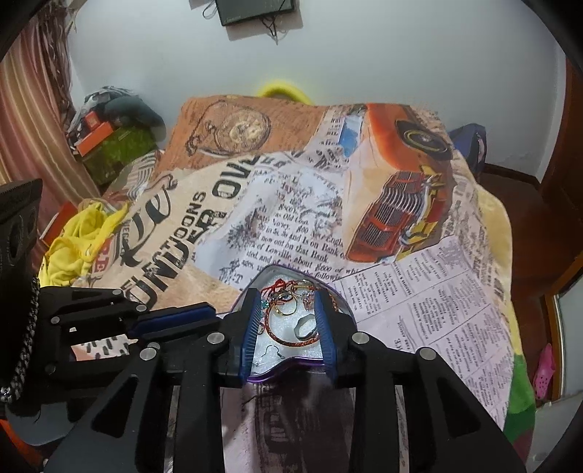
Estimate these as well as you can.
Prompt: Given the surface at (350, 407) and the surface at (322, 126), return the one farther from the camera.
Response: Out of the surface at (350, 407) and the surface at (322, 126), the one further from the camera is the surface at (322, 126).

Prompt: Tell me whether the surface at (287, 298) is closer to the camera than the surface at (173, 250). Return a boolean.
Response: true

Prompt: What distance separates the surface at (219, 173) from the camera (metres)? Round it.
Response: The distance between the lens and the surface at (219, 173) is 0.30 meters.

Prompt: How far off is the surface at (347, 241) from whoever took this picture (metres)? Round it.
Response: The range from the camera to the surface at (347, 241) is 0.23 meters.

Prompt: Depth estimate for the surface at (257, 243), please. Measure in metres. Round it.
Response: The surface at (257, 243) lies at roughly 0.24 meters from the camera.

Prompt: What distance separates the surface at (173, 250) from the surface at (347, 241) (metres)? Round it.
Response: The surface at (173, 250) and the surface at (347, 241) sit about 0.19 meters from each other.

